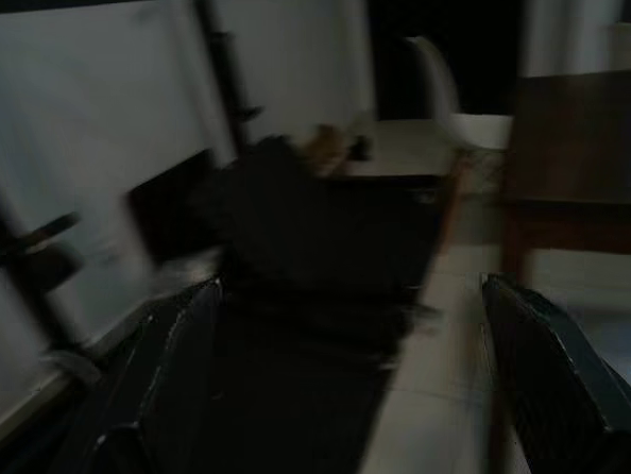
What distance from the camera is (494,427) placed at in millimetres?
695

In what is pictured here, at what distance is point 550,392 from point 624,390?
12mm

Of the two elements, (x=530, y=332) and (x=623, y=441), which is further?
(x=530, y=332)

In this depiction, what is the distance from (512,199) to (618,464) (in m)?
0.456

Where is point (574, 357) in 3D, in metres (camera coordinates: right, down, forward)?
(0.045, 0.021, 0.076)

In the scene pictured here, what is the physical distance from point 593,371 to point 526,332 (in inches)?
0.69

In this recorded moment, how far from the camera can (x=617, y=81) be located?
2.815 ft

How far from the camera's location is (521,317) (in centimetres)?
9.2

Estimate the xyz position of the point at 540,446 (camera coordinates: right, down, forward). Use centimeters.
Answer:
(4.2, 3.9, 8.1)

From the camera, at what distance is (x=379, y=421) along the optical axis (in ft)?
3.324

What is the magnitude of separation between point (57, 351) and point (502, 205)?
1.003 metres

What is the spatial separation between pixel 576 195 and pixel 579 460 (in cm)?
45.9

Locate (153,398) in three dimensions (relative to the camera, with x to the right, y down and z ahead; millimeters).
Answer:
(-26, 26, 70)

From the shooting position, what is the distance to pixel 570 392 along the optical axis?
0.074 m

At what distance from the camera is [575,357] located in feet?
0.248

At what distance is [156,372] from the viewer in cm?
7.4

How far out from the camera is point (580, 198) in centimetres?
45.1

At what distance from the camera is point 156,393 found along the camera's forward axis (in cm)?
7.1
